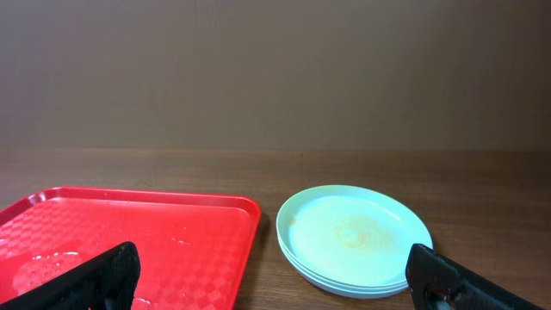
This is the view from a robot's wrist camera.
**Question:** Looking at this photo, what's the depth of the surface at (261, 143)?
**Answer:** About 62.5 centimetres from the camera.

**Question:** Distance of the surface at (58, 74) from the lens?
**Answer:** Depth: 61.8 centimetres.

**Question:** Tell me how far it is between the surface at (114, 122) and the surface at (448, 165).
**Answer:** About 72.3 centimetres apart.

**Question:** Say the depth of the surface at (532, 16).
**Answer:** That's 45.5 centimetres.

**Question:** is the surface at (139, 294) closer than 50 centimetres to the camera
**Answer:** Yep

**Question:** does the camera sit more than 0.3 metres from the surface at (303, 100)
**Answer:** Yep

